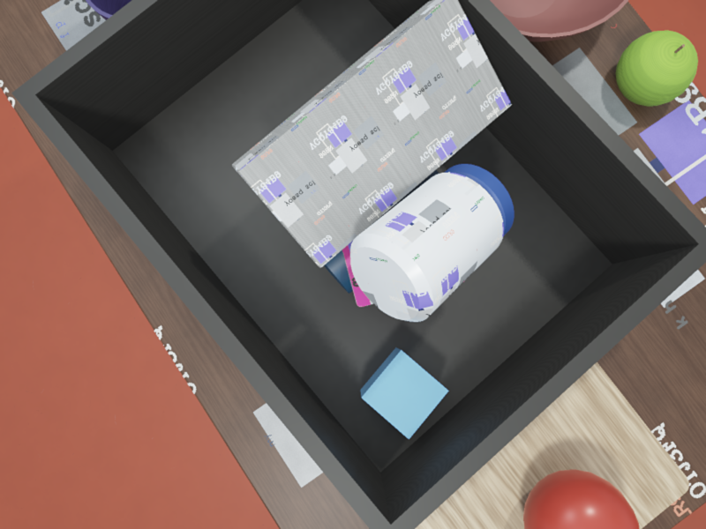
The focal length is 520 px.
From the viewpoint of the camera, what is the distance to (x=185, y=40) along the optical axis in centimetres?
42.4

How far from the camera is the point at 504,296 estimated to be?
461mm

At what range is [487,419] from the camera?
0.361 meters

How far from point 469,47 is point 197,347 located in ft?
1.079

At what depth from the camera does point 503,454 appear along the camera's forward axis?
0.448 metres

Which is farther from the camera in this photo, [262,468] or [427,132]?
[262,468]

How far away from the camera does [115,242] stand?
1.541 feet

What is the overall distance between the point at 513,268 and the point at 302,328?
196 millimetres

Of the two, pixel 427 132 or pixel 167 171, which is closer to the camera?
pixel 427 132

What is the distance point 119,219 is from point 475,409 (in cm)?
29.4

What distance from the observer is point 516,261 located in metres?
0.465

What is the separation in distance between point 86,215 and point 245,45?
0.216 m

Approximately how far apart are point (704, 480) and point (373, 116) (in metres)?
0.420

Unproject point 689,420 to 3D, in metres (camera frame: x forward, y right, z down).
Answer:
(0.452, 0.295, 0.136)

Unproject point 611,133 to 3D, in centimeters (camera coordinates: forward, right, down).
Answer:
(35.7, 17.9, -9.1)

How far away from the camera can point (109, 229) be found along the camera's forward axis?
47.1cm

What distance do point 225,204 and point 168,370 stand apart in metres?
0.699

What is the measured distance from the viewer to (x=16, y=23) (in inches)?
19.45

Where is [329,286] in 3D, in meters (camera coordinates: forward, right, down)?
(0.462, -0.021, 0.020)

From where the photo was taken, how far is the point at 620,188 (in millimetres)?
376
